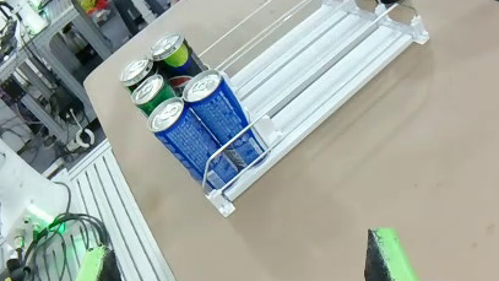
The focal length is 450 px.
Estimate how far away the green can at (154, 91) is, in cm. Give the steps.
True size: about 4.9 cm
Edge pixels: (135, 105), (167, 83)
Size in the image = sqrt((167 - 135)^2 + (105 - 83)^2) = 39 px
Distance = focal length * true size / size in the image = 450 * 4.9 / 39 = 56.5 cm
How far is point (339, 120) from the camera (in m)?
0.57
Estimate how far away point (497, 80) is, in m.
0.50
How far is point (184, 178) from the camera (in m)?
0.64
